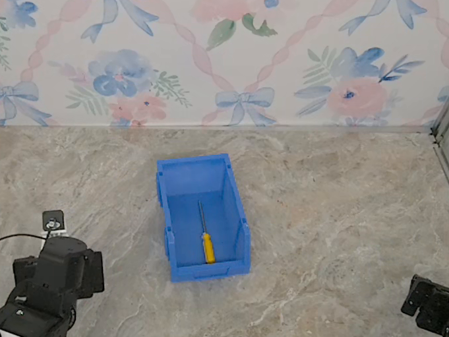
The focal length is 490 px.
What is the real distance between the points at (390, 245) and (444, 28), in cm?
47.4
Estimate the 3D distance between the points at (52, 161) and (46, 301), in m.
0.572
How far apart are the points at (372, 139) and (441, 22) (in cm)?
30.1
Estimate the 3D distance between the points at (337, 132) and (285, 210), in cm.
28.5
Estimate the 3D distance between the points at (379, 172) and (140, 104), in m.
0.589
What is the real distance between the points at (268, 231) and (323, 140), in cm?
31.0
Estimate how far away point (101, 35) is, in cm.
106.3
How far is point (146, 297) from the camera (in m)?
0.951
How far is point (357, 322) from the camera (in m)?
0.917
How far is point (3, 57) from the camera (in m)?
1.104
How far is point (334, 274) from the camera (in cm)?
98.1
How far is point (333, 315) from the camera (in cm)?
92.6
